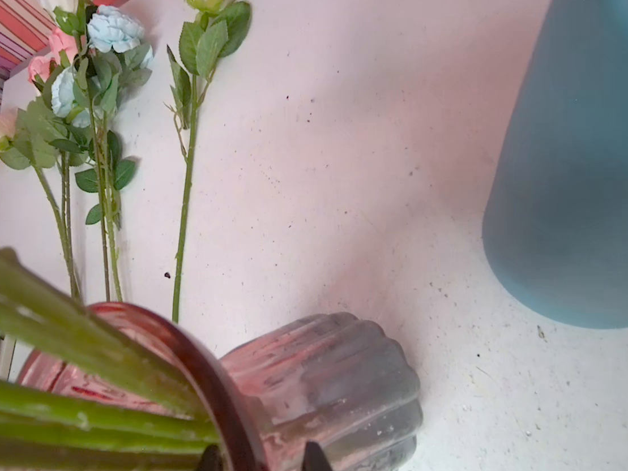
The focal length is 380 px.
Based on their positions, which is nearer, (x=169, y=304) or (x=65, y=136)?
(x=169, y=304)

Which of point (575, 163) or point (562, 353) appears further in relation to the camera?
point (562, 353)

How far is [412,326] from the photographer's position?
27.5 cm

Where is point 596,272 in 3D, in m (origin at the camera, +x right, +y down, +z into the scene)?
(0.087, 0.011, 0.135)

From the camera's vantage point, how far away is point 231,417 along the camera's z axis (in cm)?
8.4

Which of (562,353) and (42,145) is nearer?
(562,353)

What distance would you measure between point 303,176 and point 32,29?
1.789ft

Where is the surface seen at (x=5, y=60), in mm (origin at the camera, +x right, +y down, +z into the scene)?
(-534, -282, 593)

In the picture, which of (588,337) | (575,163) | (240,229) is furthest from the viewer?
(240,229)

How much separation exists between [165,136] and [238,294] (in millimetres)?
196

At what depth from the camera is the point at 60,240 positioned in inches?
17.35

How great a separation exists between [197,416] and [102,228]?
38.2 cm

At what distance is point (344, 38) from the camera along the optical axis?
1.126ft

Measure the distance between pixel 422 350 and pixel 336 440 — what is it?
110 mm

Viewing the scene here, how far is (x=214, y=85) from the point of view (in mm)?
395

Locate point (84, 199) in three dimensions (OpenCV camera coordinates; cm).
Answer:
(-29.3, -4.2, 44.6)

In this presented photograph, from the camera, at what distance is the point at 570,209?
109 millimetres

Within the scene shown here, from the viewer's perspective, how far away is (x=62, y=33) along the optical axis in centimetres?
44.7

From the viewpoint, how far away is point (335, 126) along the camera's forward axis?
329mm

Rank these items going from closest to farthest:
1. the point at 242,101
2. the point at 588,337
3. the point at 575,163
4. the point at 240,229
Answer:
the point at 575,163 < the point at 588,337 < the point at 240,229 < the point at 242,101

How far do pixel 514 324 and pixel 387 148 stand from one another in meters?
0.143

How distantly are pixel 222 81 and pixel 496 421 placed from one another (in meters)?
0.358

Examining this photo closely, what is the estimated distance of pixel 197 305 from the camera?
34.9cm
